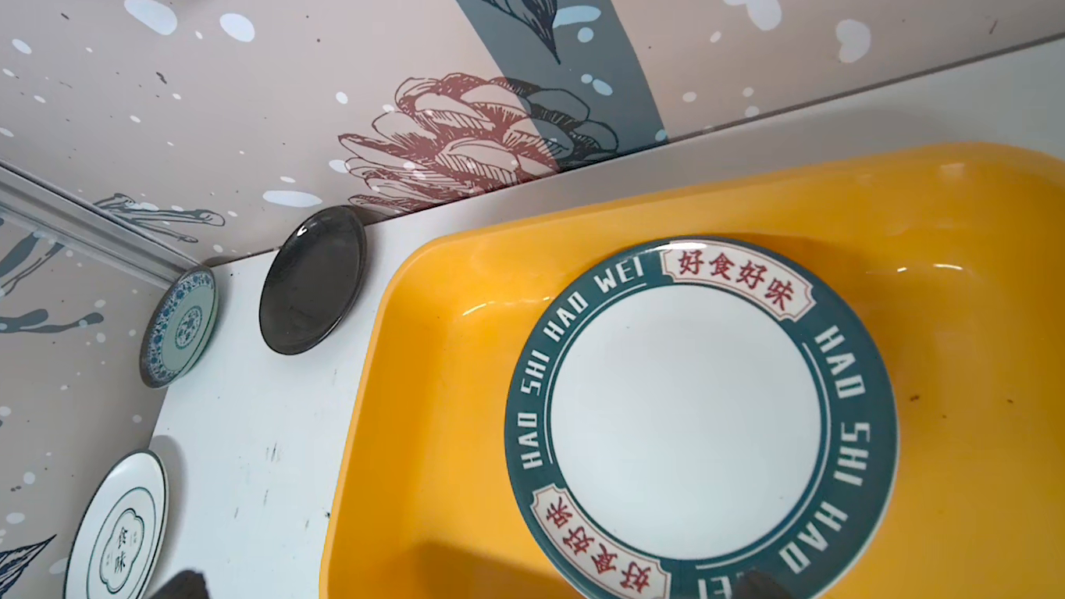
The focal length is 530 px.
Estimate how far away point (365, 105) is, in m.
0.419
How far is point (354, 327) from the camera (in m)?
0.487
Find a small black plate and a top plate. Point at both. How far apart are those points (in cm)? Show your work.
Small black plate: pixel (318, 269), depth ≈ 53.6 cm
Top plate: pixel (703, 428), depth ≈ 26.5 cm
Gap in the image plane ≈ 28.5 cm
Depth gap = 53.6 - 26.5 = 27.1 cm
Total distance = sqrt(gap in the image plane^2 + depth gap^2) = sqrt(28.5^2 + 27.1^2) = 39.3 cm
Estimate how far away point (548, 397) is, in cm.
31.2
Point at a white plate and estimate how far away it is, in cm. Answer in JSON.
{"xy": [121, 532], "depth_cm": 56.9}
